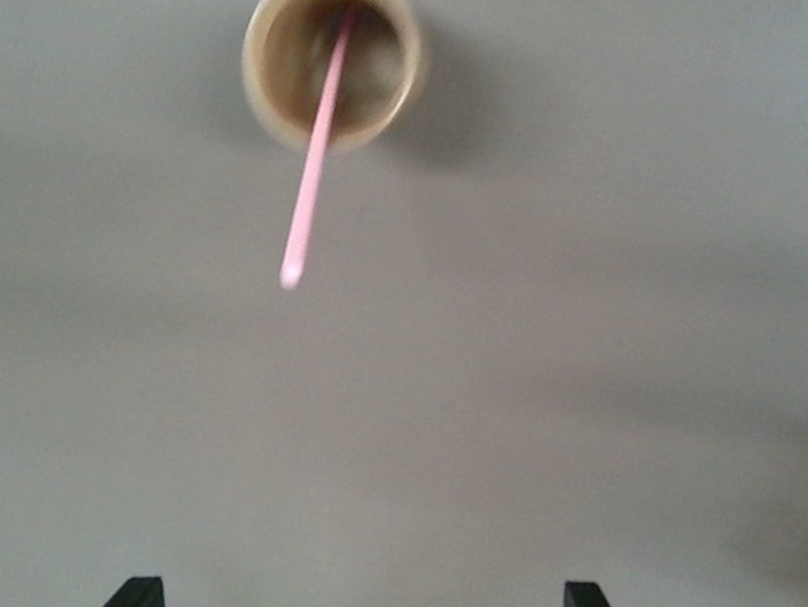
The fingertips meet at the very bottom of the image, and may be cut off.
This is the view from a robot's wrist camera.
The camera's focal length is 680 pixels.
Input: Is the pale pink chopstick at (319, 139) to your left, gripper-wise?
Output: yes
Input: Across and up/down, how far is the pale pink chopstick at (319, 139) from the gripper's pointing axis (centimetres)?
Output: 3.4 cm to the left; 14.2 cm up
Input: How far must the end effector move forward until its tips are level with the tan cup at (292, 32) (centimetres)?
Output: 22.8 cm
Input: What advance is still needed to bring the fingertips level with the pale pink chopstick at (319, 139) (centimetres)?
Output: 17.8 cm
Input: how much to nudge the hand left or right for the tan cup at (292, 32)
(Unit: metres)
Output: 0.054 m to the left
